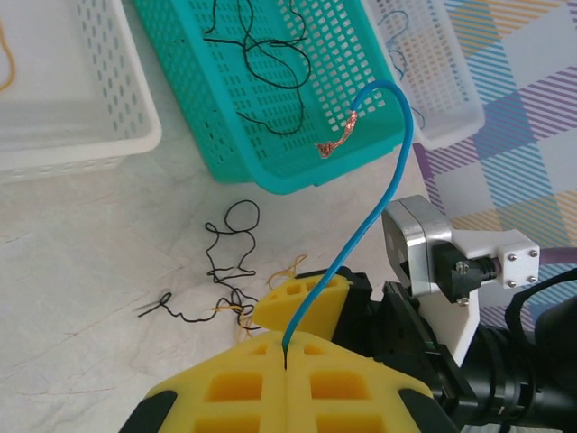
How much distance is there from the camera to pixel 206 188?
13.94 inches

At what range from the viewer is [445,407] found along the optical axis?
0.16 meters

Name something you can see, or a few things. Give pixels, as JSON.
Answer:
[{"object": "blue cable", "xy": [392, 187]}]

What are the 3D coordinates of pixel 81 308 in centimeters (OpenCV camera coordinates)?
(-15.2, 6.8, 26.4)

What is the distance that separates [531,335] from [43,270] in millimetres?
324

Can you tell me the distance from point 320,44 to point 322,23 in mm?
25

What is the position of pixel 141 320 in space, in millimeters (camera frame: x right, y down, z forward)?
(-116, 84, 289)

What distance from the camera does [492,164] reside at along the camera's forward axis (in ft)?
1.99

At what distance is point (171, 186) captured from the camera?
0.33 m

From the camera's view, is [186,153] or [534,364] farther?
[186,153]

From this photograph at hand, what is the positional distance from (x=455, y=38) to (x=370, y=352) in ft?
1.92

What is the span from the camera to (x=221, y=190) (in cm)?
36.4

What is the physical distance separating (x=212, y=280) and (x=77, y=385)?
131 millimetres

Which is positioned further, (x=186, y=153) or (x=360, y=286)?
(x=186, y=153)

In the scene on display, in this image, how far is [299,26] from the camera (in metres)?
0.46

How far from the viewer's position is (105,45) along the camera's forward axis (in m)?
0.27

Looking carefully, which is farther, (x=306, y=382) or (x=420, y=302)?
(x=420, y=302)

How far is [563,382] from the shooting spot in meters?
0.18
